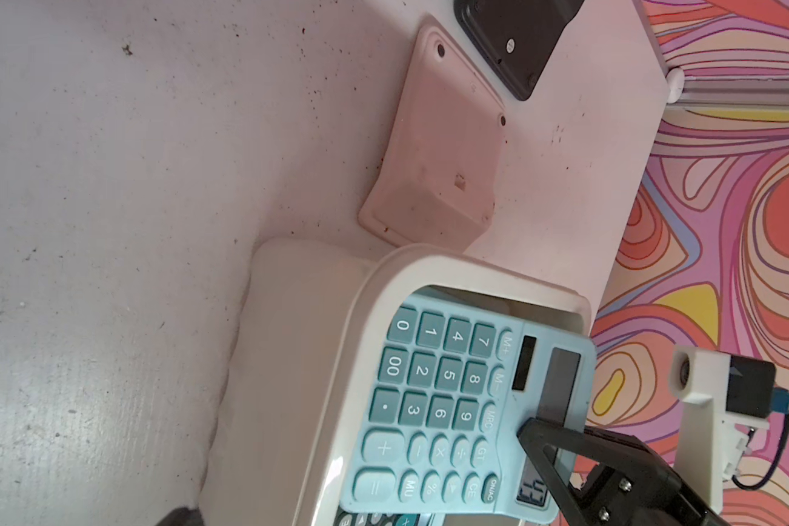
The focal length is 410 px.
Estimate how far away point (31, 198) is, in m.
0.175
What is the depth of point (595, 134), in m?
0.526
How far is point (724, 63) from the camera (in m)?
0.630
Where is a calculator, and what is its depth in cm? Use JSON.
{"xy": [475, 369], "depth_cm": 25.2}
